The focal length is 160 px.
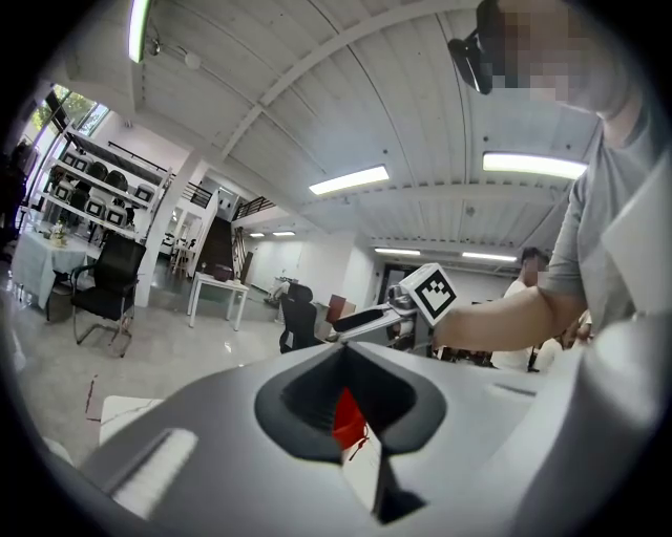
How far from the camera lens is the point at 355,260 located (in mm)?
4290

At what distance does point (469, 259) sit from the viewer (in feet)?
11.27

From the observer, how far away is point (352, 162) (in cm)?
204.0

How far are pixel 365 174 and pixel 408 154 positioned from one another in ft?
2.11

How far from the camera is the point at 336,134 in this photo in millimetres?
1632

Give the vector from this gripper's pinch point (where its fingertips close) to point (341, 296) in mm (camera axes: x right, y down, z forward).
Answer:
(52, 720, 3865)

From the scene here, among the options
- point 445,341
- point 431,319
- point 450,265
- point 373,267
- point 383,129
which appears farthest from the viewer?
point 373,267

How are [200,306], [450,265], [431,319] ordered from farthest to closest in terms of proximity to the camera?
[450,265] > [200,306] > [431,319]

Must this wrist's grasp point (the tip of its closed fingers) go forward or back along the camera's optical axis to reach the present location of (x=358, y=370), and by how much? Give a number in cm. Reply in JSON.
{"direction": "back", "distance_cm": 2.3}

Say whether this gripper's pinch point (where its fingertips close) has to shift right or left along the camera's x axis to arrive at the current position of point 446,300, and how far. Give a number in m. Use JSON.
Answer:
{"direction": "right", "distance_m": 0.145}

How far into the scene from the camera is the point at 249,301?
12.022 ft

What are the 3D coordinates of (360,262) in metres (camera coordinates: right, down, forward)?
(0.611, -0.095, 4.512)

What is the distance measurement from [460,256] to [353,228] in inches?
118.18

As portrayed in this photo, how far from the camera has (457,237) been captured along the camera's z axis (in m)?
3.13

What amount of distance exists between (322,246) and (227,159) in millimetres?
3233

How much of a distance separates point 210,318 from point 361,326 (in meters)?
3.26

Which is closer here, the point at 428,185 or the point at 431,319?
the point at 431,319

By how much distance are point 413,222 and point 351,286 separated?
7.384 feet

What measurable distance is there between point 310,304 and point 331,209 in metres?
2.33

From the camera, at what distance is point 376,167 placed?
1555 millimetres

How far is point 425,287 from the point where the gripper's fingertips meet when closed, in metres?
0.15

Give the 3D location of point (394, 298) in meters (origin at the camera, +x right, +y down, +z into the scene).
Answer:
(0.095, 0.056, 0.262)

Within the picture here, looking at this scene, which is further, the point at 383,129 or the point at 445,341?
the point at 383,129

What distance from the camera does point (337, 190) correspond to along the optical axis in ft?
9.23

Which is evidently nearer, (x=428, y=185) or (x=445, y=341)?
(x=445, y=341)

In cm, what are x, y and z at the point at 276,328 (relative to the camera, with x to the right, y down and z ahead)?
(-135.8, 136.4, 315.9)

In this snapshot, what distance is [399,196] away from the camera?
2.29 m
